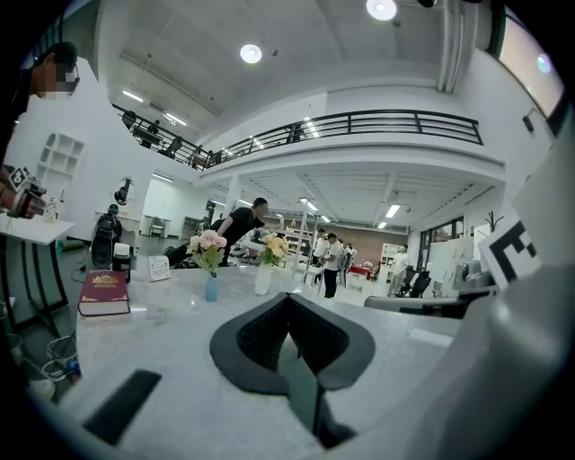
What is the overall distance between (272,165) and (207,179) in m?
2.867

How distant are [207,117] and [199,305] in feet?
26.399

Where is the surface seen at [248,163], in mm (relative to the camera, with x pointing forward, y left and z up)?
(3093, 963, 1529)

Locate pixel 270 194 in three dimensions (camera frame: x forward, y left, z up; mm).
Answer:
(5276, 665, 1221)

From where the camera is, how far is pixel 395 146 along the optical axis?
153.8cm

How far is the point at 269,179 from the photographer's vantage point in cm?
387.0

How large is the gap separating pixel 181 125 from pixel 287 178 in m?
7.114

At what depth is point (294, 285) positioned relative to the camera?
37.64 inches

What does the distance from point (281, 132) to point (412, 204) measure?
14.032 feet

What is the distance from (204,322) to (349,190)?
3.984m

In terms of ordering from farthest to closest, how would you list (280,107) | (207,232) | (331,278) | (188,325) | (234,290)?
(280,107) → (331,278) → (234,290) → (207,232) → (188,325)

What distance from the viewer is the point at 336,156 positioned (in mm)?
2010

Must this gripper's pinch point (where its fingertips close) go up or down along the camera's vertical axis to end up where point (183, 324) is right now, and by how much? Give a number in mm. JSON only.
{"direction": "down", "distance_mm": 258}

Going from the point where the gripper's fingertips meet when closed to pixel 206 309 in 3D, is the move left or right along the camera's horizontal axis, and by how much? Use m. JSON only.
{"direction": "left", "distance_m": 0.321}

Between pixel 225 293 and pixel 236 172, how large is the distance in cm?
334.8

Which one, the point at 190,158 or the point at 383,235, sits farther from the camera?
the point at 383,235

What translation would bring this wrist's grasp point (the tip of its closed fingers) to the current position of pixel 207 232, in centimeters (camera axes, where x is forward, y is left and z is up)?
(39.8, 33.4, 2.4)

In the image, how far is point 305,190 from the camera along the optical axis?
420.8 centimetres

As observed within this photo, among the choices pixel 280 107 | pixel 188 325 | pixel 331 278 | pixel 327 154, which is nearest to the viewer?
pixel 188 325

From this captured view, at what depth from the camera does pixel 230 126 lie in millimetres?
4543

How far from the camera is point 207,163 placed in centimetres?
474.7

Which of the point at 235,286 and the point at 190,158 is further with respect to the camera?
the point at 190,158

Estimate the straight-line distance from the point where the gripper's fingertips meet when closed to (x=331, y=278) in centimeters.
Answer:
316.3

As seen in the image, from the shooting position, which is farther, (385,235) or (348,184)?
(385,235)

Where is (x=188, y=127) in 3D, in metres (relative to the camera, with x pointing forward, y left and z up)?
(5.432, 5.427, 5.369)

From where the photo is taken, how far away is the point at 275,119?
4.053 meters

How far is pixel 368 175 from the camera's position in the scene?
256.6 cm
